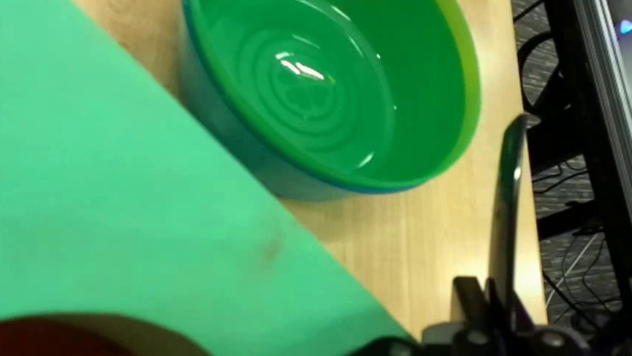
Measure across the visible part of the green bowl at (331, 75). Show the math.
Real size ≈ 11.8 cm
Opposite edges: (183, 96), (479, 96)
Size in pixels = 479 - 183 = 296 px
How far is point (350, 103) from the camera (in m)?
0.243
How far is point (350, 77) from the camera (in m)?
0.245
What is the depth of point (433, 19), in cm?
23.3
